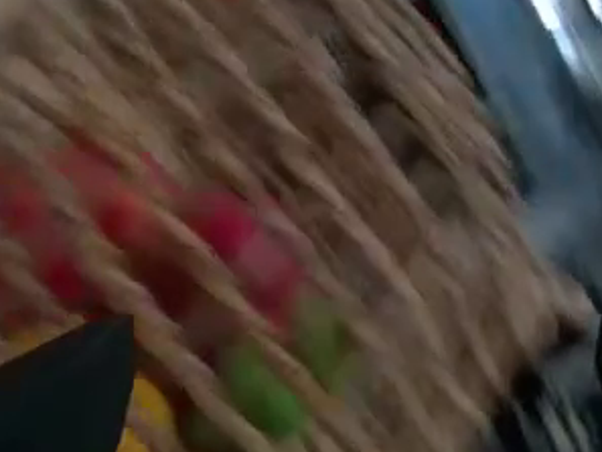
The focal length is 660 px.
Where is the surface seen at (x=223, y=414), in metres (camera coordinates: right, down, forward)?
(-0.023, 0.057, 0.199)

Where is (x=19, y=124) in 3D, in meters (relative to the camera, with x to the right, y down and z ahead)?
(-0.094, -0.034, 0.220)

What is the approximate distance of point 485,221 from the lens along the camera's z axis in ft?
0.738

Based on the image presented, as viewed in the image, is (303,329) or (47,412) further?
(303,329)

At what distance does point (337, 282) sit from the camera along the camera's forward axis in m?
0.208

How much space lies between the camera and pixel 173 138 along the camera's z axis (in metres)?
0.215

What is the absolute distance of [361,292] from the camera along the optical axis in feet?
0.689

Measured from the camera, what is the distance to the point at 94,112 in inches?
8.54

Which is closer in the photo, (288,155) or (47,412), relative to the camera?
(47,412)

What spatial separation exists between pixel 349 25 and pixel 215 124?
6.2 cm

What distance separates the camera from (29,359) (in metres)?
0.083

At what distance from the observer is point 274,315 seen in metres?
0.202

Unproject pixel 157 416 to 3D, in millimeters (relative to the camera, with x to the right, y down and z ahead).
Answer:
(-43, 57, 198)

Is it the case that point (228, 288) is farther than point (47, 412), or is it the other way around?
point (228, 288)

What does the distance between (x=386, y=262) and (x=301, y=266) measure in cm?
2.8

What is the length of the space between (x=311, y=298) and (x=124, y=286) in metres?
0.057

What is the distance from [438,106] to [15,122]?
14.4cm

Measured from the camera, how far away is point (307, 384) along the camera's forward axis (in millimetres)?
205

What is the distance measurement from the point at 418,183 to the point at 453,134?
21 mm

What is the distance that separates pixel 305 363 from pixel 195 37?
0.380 feet

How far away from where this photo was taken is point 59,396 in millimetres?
80
